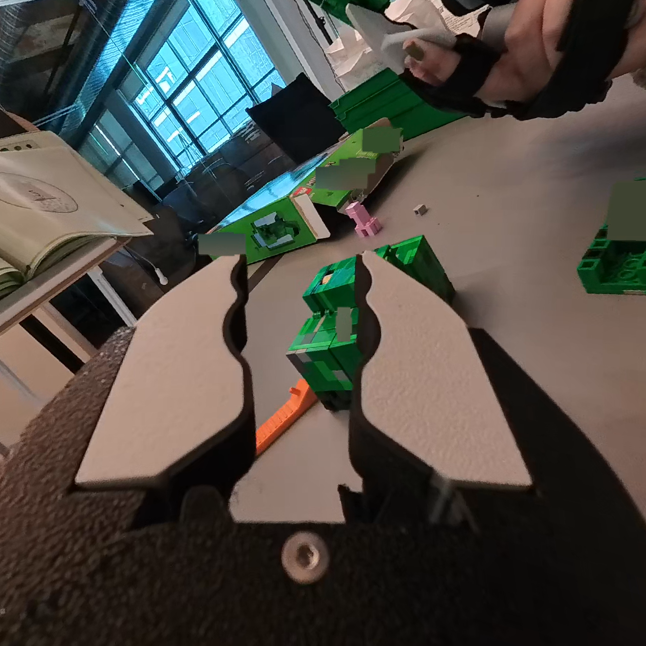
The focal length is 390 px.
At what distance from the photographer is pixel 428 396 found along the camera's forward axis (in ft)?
0.26

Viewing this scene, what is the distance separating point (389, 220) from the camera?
0.45 metres

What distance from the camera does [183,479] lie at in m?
0.07

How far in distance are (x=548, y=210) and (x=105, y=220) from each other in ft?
1.48

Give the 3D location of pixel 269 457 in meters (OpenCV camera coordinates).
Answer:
(-0.034, 0.080, 0.250)

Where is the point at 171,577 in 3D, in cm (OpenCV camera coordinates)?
(-1.9, 3.0, 5.0)

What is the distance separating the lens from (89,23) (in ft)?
12.46

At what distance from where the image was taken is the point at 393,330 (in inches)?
3.72

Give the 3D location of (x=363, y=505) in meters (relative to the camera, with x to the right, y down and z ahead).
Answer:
(0.017, 0.080, 0.186)

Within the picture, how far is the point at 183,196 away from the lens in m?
3.91

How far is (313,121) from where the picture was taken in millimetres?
1572

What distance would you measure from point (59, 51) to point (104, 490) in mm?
5857

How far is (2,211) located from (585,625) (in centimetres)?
48.4

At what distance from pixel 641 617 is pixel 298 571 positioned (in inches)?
1.66

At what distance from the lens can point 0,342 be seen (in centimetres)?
303.7

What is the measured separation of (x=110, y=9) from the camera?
3593 mm
